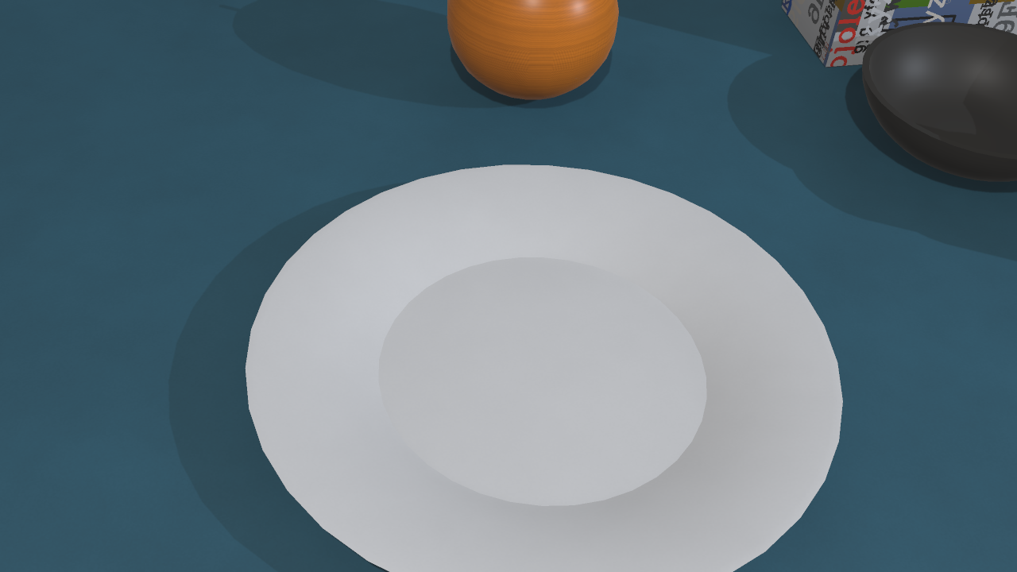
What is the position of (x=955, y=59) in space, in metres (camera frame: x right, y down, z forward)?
(0.209, -0.106, 0.511)

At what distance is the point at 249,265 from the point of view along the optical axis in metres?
0.41

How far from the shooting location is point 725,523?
325 mm

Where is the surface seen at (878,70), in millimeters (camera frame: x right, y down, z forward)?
(167, -97, 495)

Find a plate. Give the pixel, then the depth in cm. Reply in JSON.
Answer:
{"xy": [543, 379], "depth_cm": 37.3}

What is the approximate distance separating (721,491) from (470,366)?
95 millimetres

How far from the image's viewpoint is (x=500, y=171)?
0.44 meters

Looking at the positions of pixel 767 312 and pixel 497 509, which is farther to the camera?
pixel 767 312

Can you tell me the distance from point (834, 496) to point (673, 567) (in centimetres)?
7.0

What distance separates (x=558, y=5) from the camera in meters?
0.45

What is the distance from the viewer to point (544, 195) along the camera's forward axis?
0.43 m

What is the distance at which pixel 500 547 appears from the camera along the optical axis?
31.6 cm

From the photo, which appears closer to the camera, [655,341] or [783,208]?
[655,341]

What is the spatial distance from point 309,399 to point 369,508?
4.7cm

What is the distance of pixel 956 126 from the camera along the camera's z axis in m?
0.49

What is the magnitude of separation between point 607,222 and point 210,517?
0.18 metres

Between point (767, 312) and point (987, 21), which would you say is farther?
point (987, 21)

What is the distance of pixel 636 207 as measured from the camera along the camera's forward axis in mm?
427
